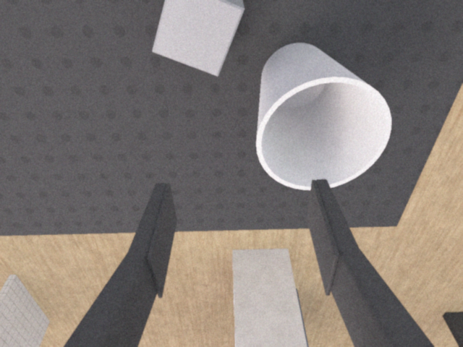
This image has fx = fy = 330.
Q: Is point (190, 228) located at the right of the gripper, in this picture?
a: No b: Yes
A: a
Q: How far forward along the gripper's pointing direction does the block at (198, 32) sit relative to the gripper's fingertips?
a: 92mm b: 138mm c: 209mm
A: b
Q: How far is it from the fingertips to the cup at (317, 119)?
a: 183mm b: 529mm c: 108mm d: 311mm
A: a
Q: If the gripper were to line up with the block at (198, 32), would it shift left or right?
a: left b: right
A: a
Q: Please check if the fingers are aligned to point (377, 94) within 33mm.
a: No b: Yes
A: a
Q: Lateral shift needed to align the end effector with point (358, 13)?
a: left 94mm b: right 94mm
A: b
